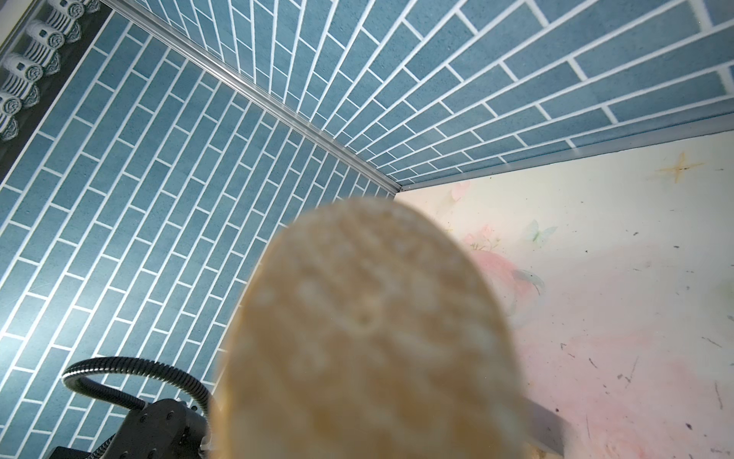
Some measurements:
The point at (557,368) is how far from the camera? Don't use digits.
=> two hundred ninety-one millimetres
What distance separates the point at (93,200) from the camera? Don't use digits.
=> six hundred twenty-four millimetres
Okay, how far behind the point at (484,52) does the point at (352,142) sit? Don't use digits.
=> four hundred twenty-nine millimetres
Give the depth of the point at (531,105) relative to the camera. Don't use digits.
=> three hundred seventy-four millimetres
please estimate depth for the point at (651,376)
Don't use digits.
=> two hundred thirty millimetres
